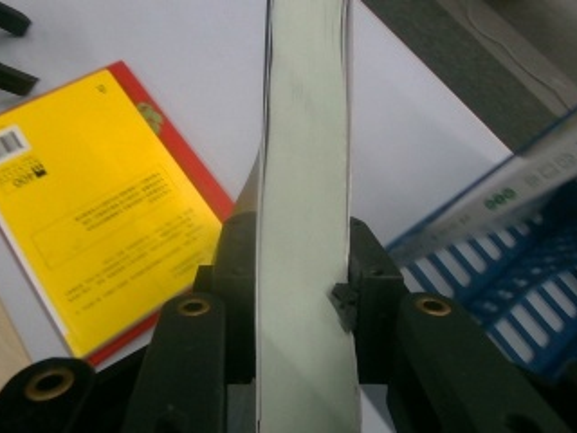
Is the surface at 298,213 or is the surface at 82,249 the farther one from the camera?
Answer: surface at 82,249
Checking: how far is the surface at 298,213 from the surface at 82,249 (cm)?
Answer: 26.8
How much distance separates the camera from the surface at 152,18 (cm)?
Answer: 42.8
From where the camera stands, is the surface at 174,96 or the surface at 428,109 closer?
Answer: surface at 174,96
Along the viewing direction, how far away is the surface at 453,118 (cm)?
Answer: 46.0
